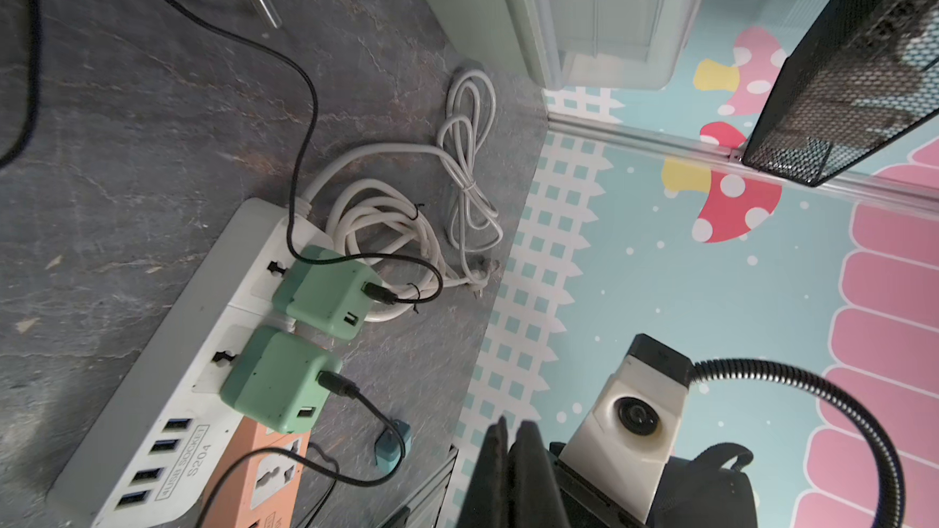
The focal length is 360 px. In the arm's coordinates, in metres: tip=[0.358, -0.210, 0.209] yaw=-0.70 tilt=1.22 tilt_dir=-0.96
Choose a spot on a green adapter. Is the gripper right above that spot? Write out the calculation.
Green adapter: at (321, 297)
Spot straight below the gripper: (69, 263)
Gap right in the picture ≈ 0.052 m
Gap up in the picture ≈ -0.051 m
Picture right, in the arm's axes = (cos(yaw), sin(yaw)) = (cos(-0.70), sin(-0.70)) = (0.765, -0.644)
Picture up, in the arm's axes = (-sin(yaw), cos(yaw)) = (0.644, 0.765)
Move = gap right × picture right + gap up × picture up = 0.052 × (0.765, -0.644) + (-0.051) × (0.644, 0.765) = (0.007, -0.073) m
Target = tip + move = (0.358, -0.210) + (0.007, -0.073) = (0.365, -0.283) m
Distance to move = √(0.007² + (-0.073)²) = 0.073 m
Lined up (within 0.02 m)? 0.073 ≥ 0.02, so no
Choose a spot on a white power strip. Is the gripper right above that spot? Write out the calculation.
White power strip: at (132, 479)
Spot straight below the gripper: (69, 263)
Gap right in the picture ≈ -0.043 m, ignoring height (the point only appears right of the landing spot because of the viewpoint)
Gap up in the picture ≈ -0.083 m
Picture right, in the arm's axes = (cos(yaw), sin(yaw)) = (cos(-0.70), sin(-0.70)) = (0.765, -0.644)
Picture up, in the arm's axes = (-sin(yaw), cos(yaw)) = (0.644, 0.765)
Move = gap right × picture right + gap up × picture up = -0.043 × (0.765, -0.644) + (-0.083) × (0.644, 0.765) = (-0.086, -0.036) m
Target = tip + move = (0.358, -0.210) + (-0.086, -0.036) = (0.272, -0.246) m
Distance to move = √((-0.086)² + (-0.036)²) = 0.093 m
Lined up (within 0.02 m)? 0.093 ≥ 0.02, so no
